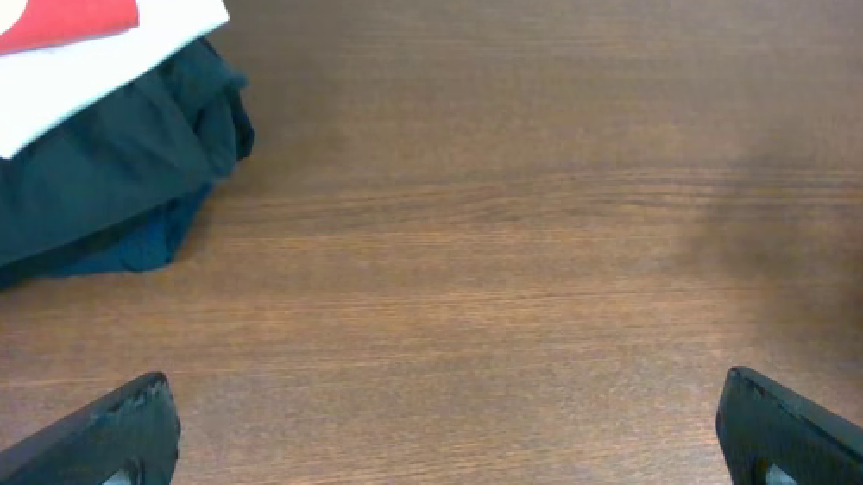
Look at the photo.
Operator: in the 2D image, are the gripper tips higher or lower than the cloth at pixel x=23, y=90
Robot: Lower.
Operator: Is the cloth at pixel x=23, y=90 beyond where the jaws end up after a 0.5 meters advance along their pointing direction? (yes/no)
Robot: No.
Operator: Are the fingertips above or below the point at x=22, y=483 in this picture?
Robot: Above.
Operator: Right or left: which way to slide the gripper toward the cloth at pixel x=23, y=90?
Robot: left
